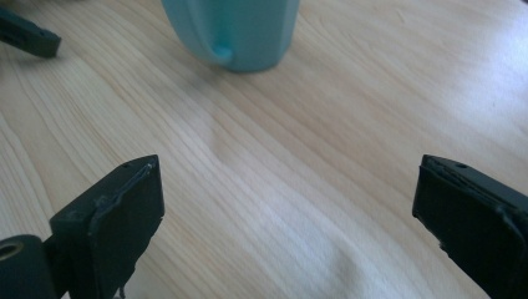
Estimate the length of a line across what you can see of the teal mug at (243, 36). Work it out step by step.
Actual span ≈ 8.5 cm
Opposite edges: (178, 36), (292, 36)
Span in the image = 292 − 178 = 114 px
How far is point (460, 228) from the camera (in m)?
0.073
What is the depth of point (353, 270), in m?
0.134
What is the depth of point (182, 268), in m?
0.135
